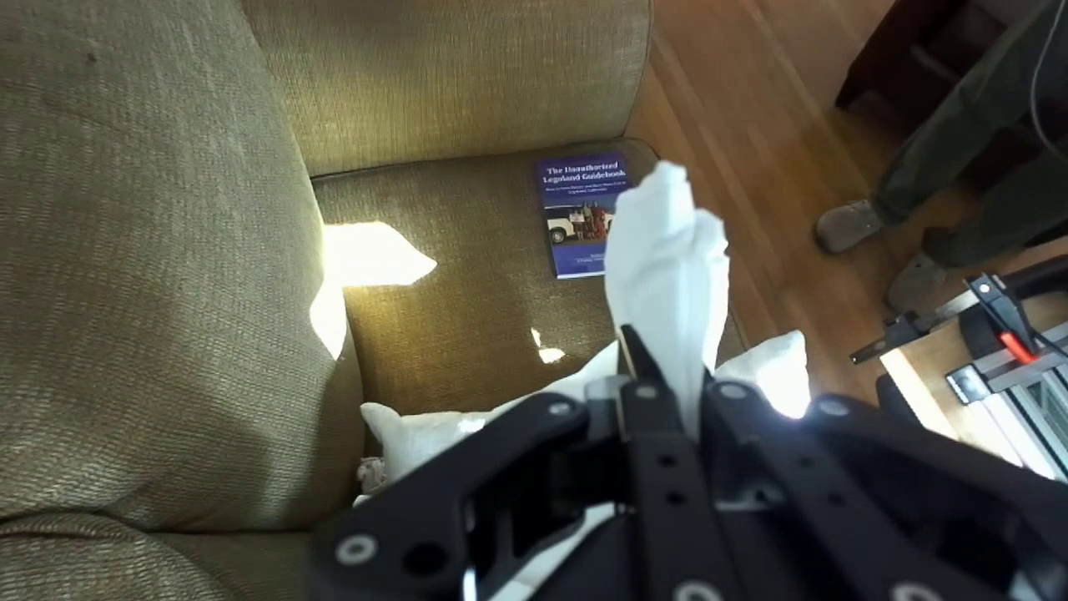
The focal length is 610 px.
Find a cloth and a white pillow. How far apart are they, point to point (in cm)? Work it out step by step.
Cloth: pixel (665, 255), depth ≈ 15.9 cm
White pillow: pixel (769, 366), depth ≈ 62.0 cm
Offset in the image plane ≈ 21.5 cm
Depth offset = 62.0 - 15.9 = 46.1 cm
Straight-line distance = √(offset in the image plane² + depth offset²) = √(21.5² + 46.1²) = 50.9 cm
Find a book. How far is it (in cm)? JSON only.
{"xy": [584, 182], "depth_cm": 100.8}
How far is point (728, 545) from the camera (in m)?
0.08
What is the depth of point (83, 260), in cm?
43.5
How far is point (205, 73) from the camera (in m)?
0.63
